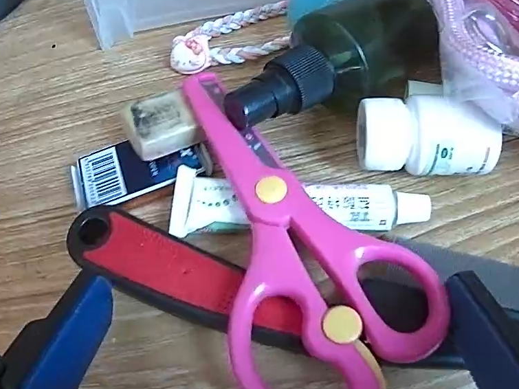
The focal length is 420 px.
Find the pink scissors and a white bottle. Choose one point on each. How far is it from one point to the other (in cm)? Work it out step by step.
Pink scissors: at (274, 200), depth ≈ 11.9 cm
White bottle: at (423, 135), depth ≈ 13.6 cm
Difference in the image plane ≈ 5.3 cm
Depth difference = 13.6 − 11.9 = 1.7 cm
Straight-line distance = √(difference in the image plane² + depth difference²) = √(5.3² + 1.7²) = 5.6 cm
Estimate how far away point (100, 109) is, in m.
0.180
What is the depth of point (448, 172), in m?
0.141
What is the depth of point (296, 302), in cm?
10.8
